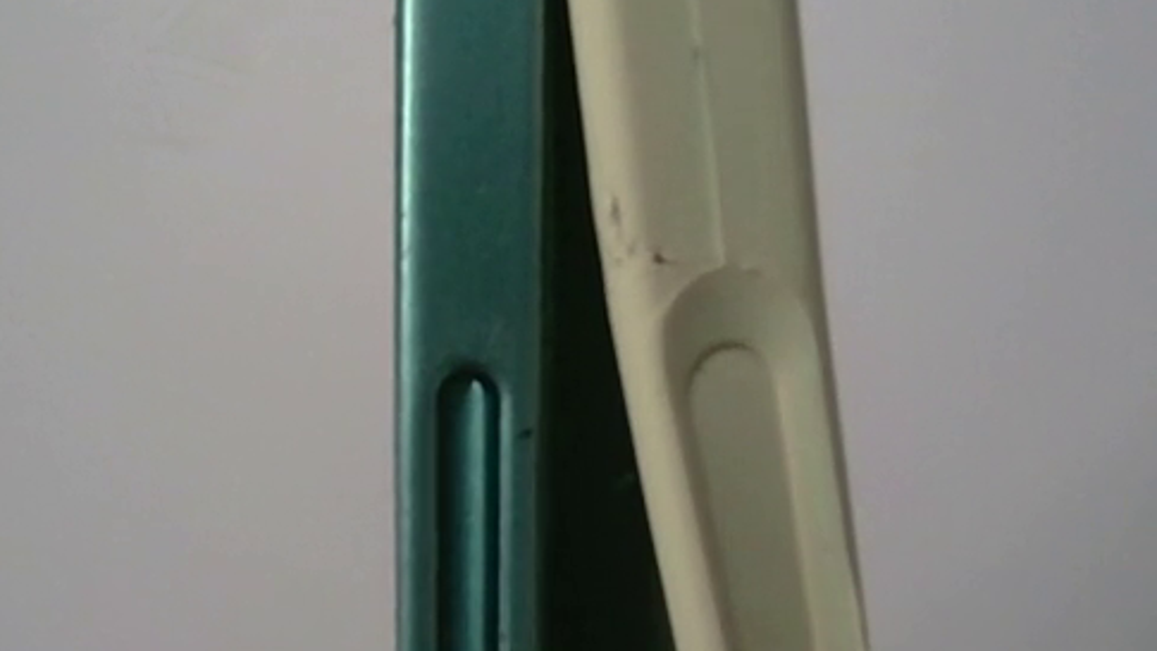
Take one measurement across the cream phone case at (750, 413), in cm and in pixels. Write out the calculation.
True size: about 1.1 cm
Edge pixels: (632, 427), (831, 405)
Size in pixels = sqrt((831 - 632)^2 + (427 - 405)^2) = 200 px
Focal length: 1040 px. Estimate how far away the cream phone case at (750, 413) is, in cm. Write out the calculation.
Distance = focal length * true size / size in pixels = 1040 * 1.1 / 200 = 5.7 cm
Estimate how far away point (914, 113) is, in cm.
37.8
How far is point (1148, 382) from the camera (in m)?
0.364
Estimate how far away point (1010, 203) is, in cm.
37.2
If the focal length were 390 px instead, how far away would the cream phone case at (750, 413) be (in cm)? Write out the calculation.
Distance = focal length * true size / size in pixels = 390 * 1.1 / 200 = 2.1 cm
